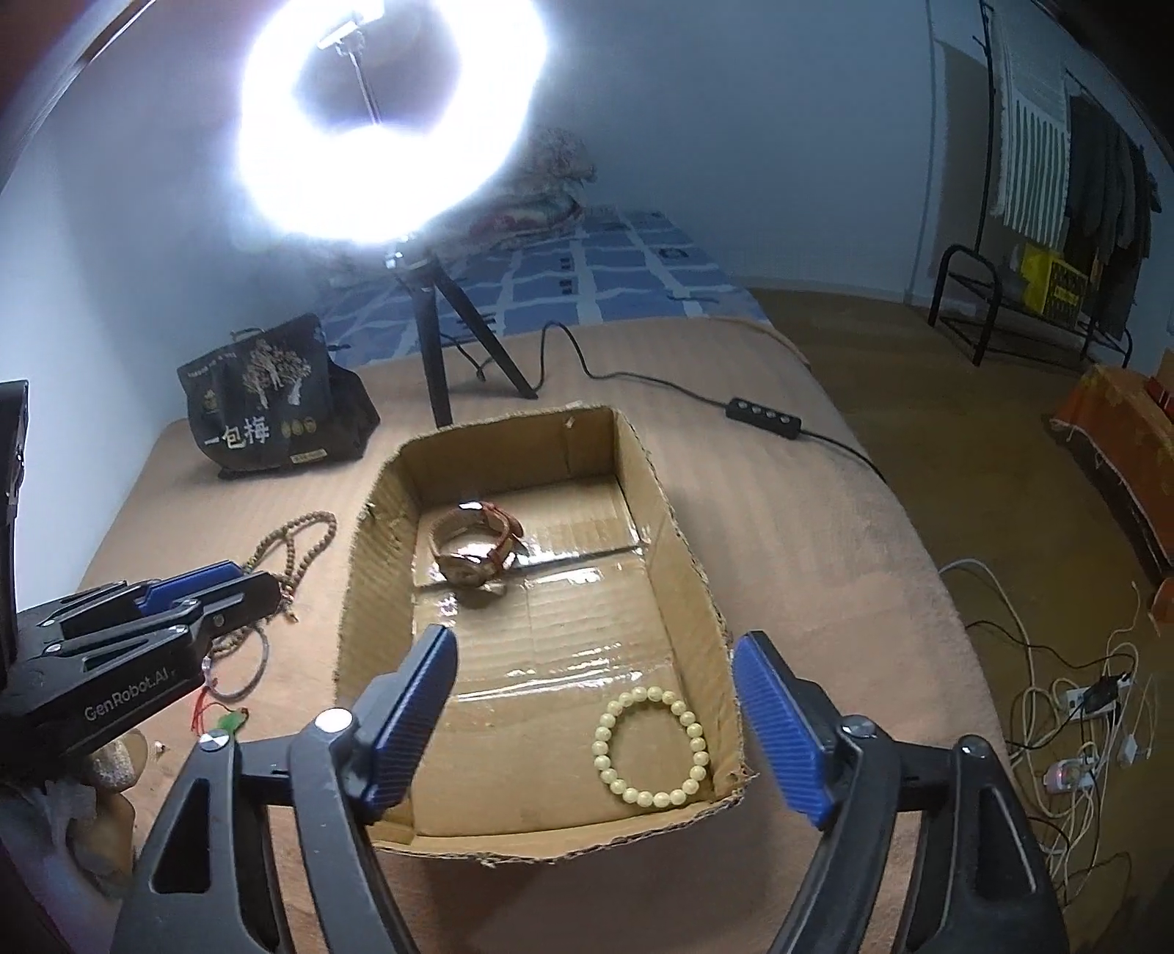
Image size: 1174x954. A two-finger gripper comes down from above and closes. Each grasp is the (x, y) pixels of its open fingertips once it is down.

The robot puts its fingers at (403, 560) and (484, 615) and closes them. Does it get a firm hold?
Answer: No

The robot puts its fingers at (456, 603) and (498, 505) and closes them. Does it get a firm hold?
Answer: Yes

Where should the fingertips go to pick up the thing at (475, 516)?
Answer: [[426, 572], [533, 524]]

